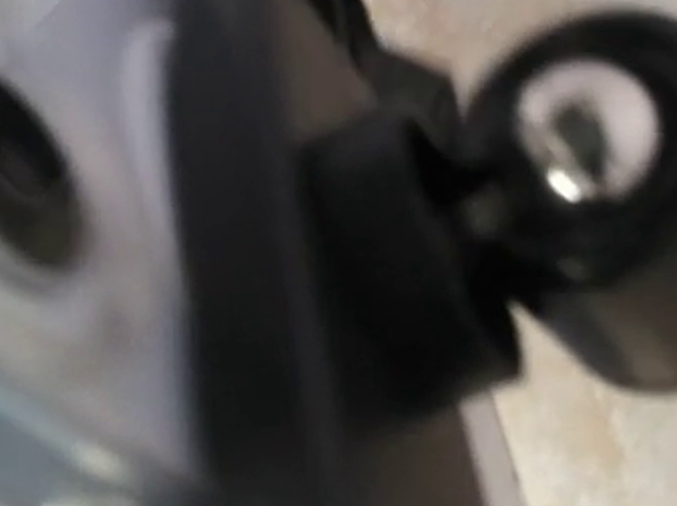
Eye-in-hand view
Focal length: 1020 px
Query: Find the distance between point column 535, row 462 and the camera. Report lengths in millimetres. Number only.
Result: 394
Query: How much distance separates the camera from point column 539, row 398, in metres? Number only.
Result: 0.405
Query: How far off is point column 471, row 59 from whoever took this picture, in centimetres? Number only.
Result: 51.5
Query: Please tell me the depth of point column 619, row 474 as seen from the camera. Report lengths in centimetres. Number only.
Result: 37.0
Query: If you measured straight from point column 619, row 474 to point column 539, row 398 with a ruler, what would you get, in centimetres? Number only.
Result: 4.9
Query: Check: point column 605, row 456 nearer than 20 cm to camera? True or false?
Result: false
